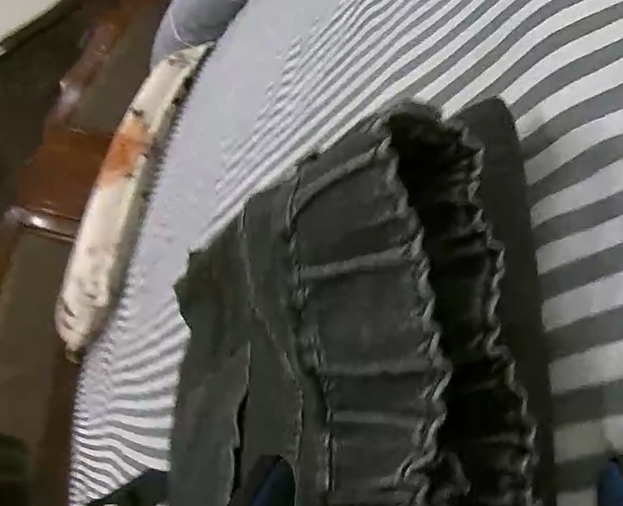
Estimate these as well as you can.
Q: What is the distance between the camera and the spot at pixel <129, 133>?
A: 96.1 centimeters
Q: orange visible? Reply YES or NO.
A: NO
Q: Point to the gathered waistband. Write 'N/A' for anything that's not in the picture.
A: <383, 396>
